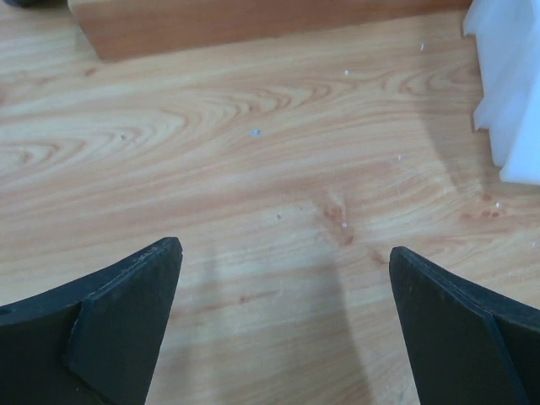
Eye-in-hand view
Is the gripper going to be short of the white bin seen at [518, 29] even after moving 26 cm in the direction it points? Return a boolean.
False
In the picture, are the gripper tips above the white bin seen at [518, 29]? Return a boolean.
False.
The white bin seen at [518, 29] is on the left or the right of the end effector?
The lateral correction needed for the white bin seen at [518, 29] is to the right.
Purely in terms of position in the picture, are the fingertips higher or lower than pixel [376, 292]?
The fingertips are higher in the picture.
